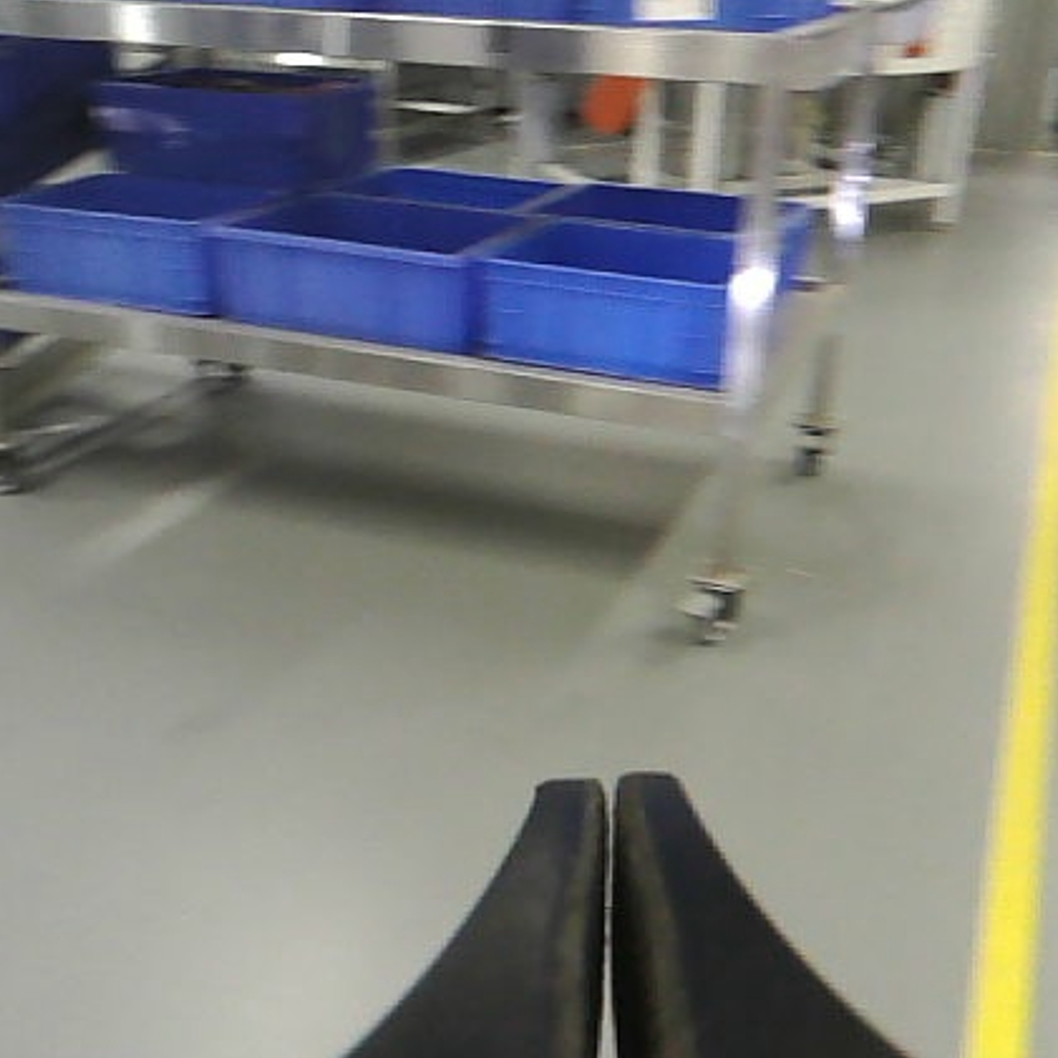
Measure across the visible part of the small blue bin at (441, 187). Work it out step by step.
Actual size ≈ 38.0 cm
Endpoints: (362, 179), (545, 198)
Size in the image = √((545 − 362)² + (198 − 179)²) = 184 px
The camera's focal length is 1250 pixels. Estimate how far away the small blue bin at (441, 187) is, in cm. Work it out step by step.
Depth = focal length × actual size / size in the image = 1250 × 38.0 / 184 = 258.2 cm
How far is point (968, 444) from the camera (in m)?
2.79
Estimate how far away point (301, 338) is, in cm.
211.2
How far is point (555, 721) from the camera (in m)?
1.80
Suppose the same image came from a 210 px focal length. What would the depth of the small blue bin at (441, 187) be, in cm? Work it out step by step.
Depth = focal length × actual size / size in the image = 210 × 38.0 / 184 = 43.4 cm
